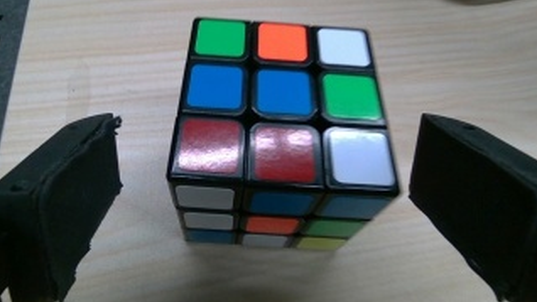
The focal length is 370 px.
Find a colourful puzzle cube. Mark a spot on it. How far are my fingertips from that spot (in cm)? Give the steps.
Where the fingertips would meet: pixel (265, 139), depth ≈ 11.4 cm
Colourful puzzle cube: pixel (282, 179), depth ≈ 8.8 cm
Forward = object depth − fingertip depth = 8.8 − 11.4 = -2.6 cm
Right of the fingertips ≈ 0.2 cm
Down from the fingertips ≈ 0.8 cm
Straight-line distance = √(forward² + right² + down²) = √((-2.6)² + 0.2² + 0.8²) = 2.7 cm
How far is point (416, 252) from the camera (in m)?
0.13
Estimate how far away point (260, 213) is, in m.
0.10
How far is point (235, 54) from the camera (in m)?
0.11
